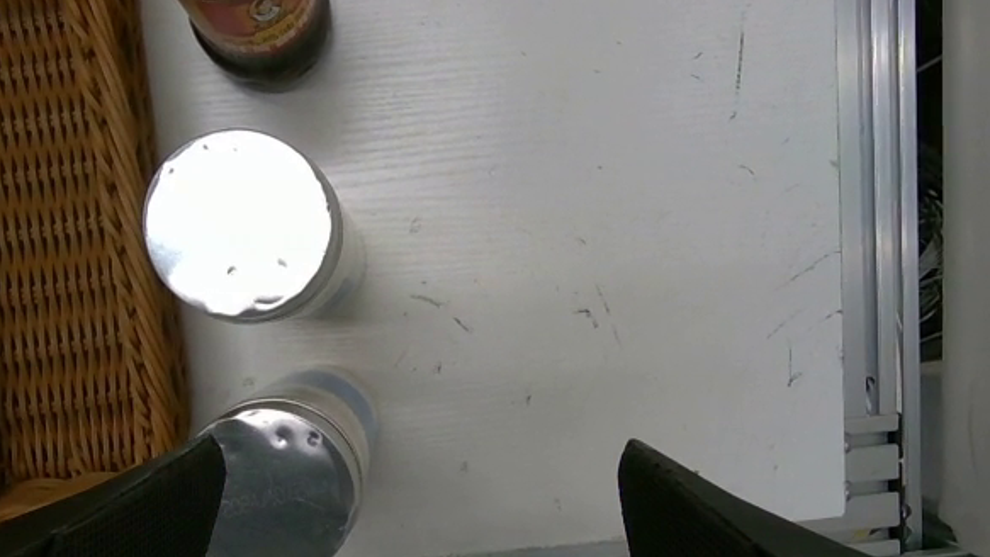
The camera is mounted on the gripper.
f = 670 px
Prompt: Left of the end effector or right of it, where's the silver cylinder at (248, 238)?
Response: From what I can see, left.

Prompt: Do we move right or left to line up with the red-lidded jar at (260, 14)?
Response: Left, judging by the image.

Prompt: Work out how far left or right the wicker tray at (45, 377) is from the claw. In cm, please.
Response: Maybe 19.7 cm to the left.

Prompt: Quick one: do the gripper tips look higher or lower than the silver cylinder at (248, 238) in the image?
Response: The gripper tips are lower in the image.

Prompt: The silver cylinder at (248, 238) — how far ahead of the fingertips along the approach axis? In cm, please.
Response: I'd say 7.7 cm.

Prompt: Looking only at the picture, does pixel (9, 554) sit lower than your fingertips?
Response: Yes.

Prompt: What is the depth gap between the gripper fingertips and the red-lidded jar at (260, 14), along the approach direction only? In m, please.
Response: 0.192 m from the fingertips.

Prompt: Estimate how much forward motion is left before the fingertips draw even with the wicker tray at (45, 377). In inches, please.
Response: The wicker tray at (45, 377): 5.0 in.

